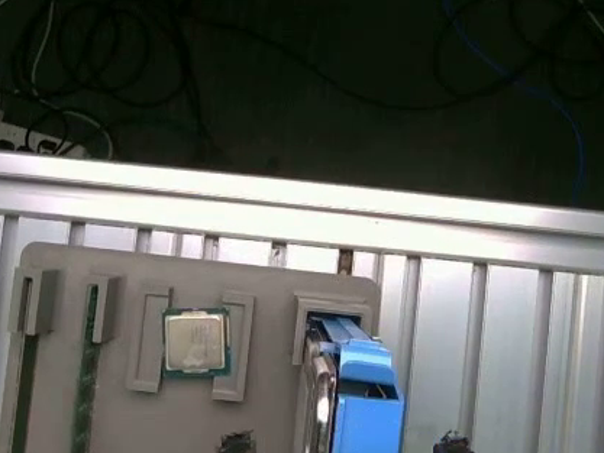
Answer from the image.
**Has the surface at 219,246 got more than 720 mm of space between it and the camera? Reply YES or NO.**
NO.

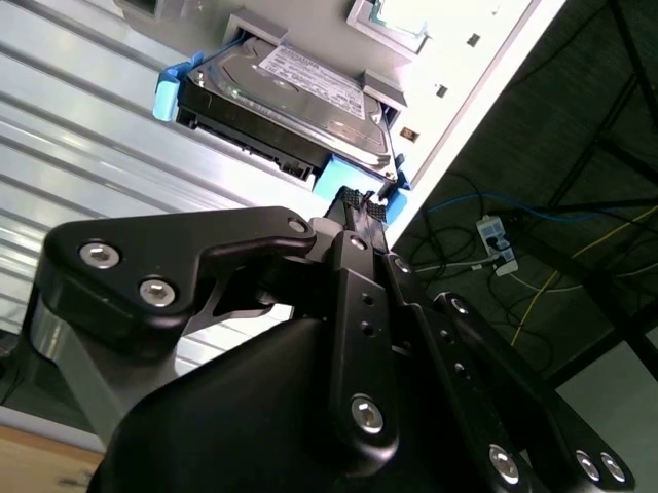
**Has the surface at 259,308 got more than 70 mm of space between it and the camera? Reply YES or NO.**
YES.

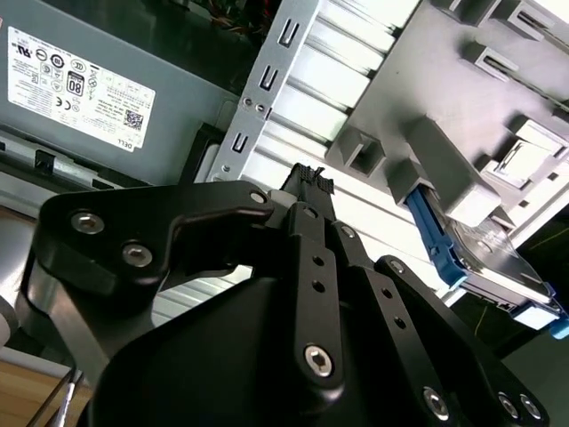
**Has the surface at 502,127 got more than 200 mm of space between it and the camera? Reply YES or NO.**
YES.

